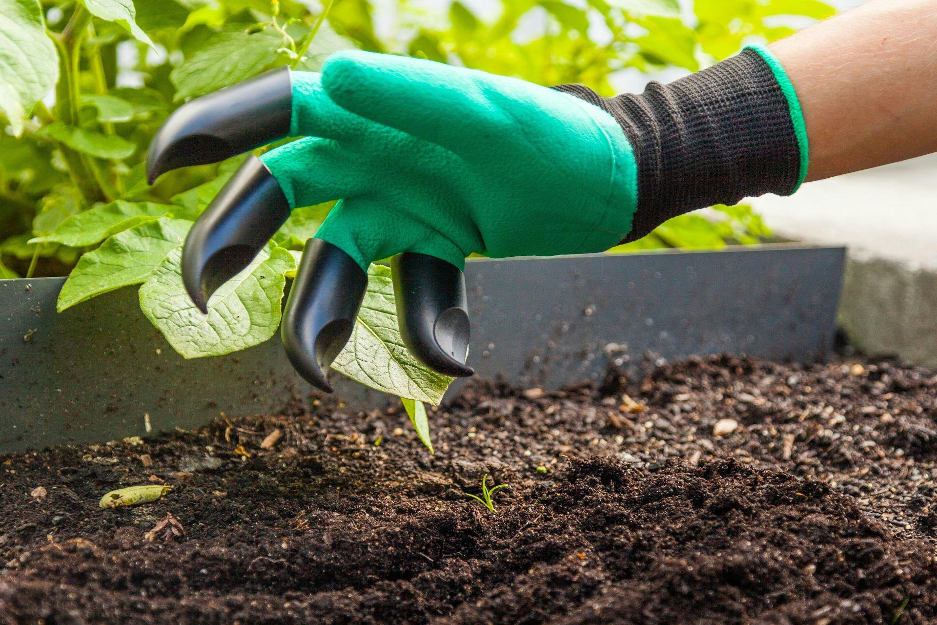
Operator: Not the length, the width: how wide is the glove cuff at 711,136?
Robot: 73 mm
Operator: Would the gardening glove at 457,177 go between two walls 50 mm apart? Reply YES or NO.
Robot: NO
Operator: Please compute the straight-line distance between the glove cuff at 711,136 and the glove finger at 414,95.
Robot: 134 mm
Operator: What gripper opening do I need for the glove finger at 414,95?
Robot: 26 mm
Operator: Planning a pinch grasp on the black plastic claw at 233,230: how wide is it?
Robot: 25 mm
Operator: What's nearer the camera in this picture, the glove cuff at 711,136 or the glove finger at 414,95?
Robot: the glove finger
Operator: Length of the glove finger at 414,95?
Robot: 70 mm
